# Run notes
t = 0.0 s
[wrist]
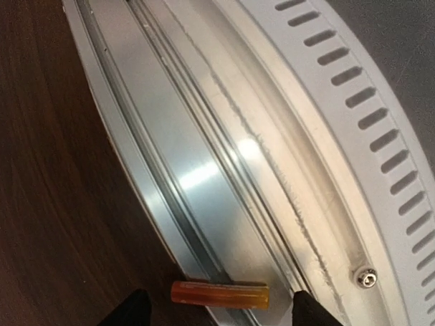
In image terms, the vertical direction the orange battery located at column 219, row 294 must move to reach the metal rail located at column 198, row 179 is up.
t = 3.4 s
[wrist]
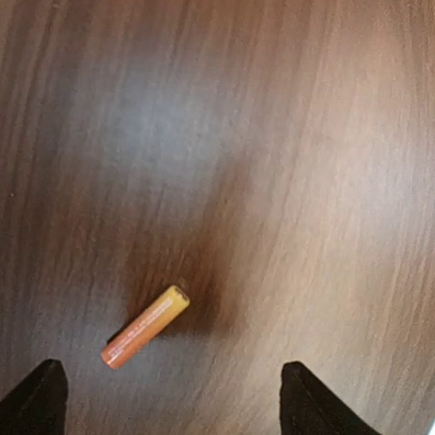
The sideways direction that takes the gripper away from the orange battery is right.
